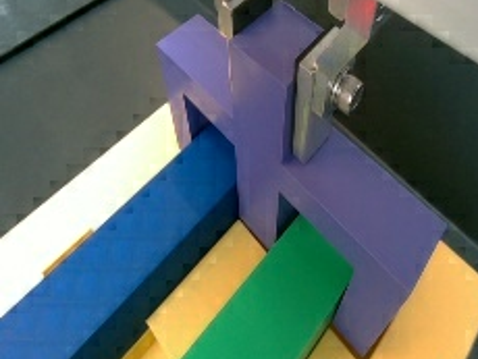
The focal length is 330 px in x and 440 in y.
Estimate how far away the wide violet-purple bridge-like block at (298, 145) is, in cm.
14.8
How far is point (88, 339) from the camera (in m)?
0.148
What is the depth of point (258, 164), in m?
0.158
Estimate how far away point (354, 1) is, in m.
0.100
